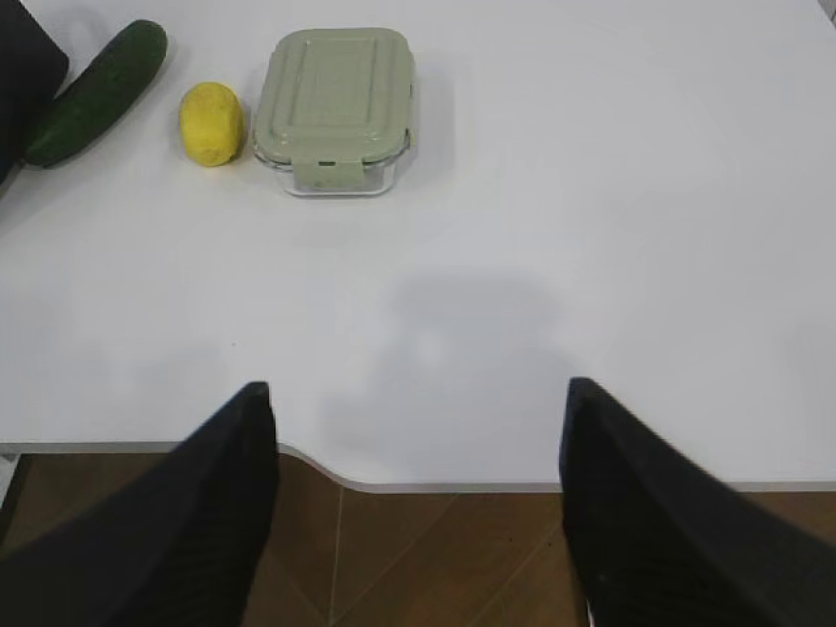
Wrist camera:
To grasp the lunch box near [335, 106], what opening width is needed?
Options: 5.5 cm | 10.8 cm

10.8 cm

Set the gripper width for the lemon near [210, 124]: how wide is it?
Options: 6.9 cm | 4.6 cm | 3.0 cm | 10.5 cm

4.6 cm

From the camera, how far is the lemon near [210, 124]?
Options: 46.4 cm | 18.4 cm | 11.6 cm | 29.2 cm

46.4 cm

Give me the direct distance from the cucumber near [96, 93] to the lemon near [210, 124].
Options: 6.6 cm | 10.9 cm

10.9 cm

